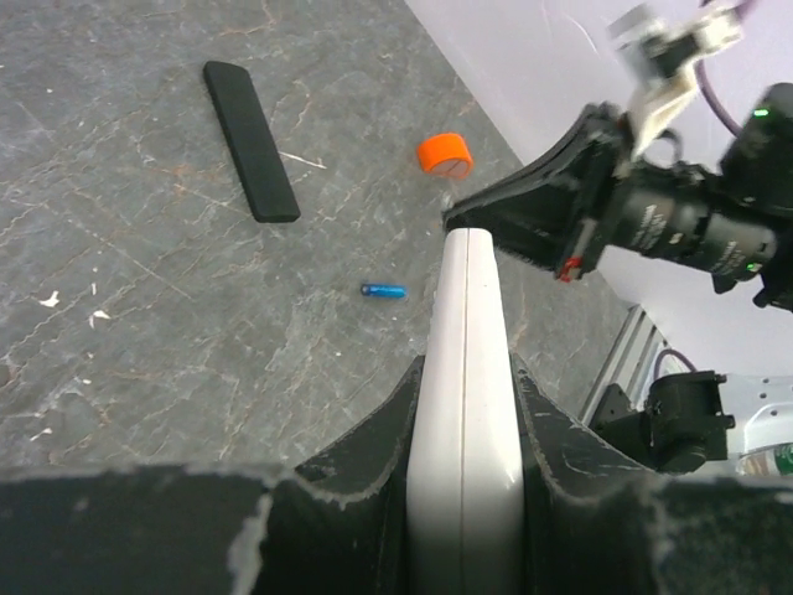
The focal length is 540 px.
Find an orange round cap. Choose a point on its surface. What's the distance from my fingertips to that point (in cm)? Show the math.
Where the fingertips would meet: at (469, 366), depth: about 14.9 cm
Orange round cap: at (444, 155), depth: about 60.2 cm
Forward = object depth - fingertip depth = 60.2 - 14.9 = 45.3 cm
Right of the fingertips: about -3.5 cm
Down from the fingertips: about -18.0 cm
Distance = sqrt(forward^2 + right^2 + down^2) = sqrt(45.3^2 + (-3.5)^2 + (-18.0)^2) = 48.9 cm
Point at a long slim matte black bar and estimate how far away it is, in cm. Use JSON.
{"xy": [243, 123], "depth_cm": 44.7}
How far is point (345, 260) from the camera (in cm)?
46.9
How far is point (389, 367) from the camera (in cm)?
45.2
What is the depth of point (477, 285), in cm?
13.9
